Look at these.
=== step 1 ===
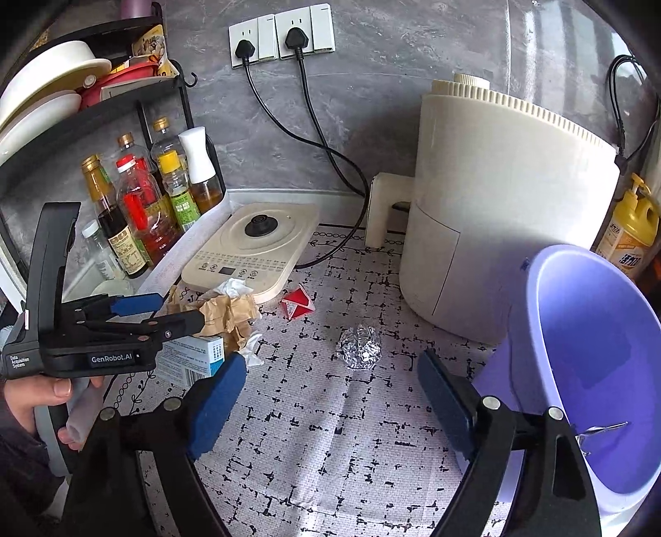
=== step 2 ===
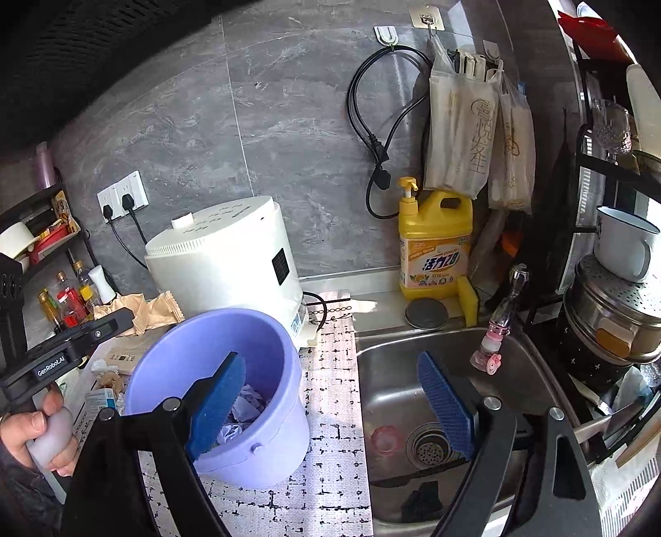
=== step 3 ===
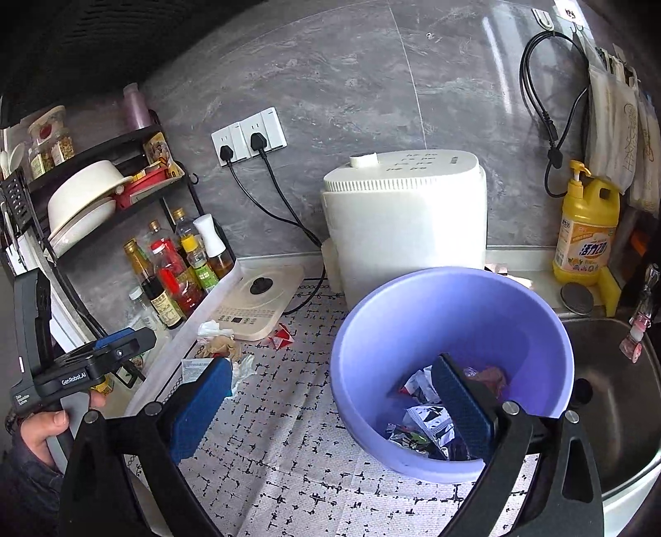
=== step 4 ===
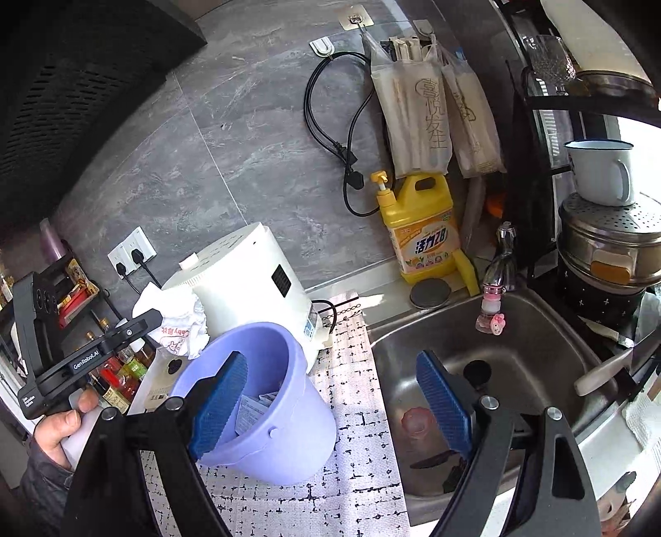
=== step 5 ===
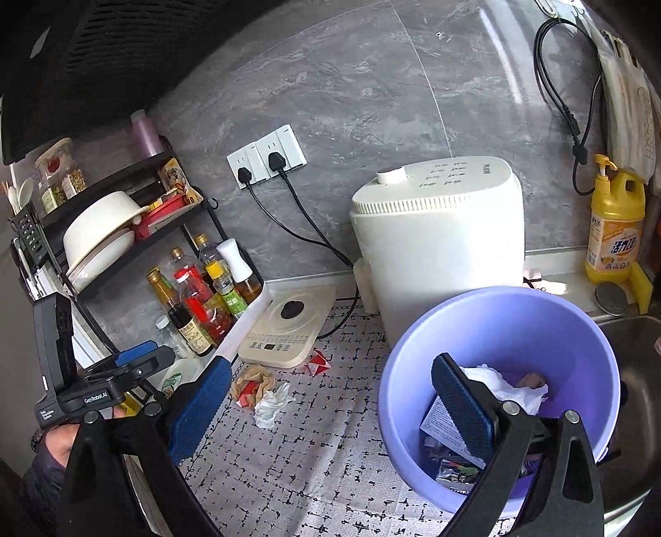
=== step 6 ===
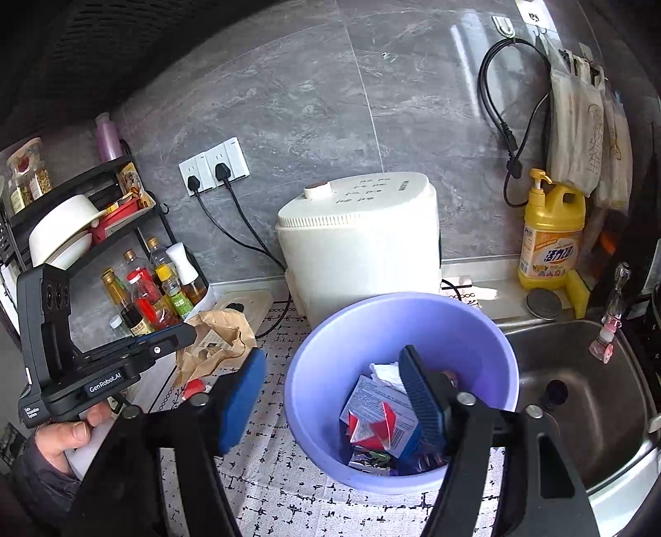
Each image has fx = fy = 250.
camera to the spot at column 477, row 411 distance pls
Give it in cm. 6.4 cm.
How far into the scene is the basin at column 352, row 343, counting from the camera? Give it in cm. 27.2 cm.
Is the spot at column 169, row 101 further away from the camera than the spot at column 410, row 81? Yes.
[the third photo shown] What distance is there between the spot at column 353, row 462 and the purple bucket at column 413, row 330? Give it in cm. 17.4 cm.
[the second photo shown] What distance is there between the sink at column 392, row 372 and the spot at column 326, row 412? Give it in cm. 17.4 cm.
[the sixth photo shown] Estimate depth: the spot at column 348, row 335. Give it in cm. 26.8 cm.
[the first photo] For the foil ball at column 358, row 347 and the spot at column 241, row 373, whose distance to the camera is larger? The foil ball at column 358, row 347.
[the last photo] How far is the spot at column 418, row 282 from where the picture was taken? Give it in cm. 27.4 cm.
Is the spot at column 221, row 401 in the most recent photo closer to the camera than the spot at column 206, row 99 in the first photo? Yes.
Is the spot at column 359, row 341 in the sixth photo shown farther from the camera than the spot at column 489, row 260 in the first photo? Yes.
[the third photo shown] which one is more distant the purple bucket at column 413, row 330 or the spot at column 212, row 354 The spot at column 212, row 354.
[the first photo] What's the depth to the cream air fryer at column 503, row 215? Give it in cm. 15.4 cm.
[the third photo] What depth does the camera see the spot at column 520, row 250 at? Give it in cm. 41.1 cm.
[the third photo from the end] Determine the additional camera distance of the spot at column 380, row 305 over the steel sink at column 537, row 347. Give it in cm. 19.2 cm.
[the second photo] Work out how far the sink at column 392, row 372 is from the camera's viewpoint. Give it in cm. 45.1 cm.
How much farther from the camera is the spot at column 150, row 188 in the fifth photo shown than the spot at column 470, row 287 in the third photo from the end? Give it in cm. 11.1 cm.
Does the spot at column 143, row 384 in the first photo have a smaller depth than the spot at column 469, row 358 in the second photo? Yes.
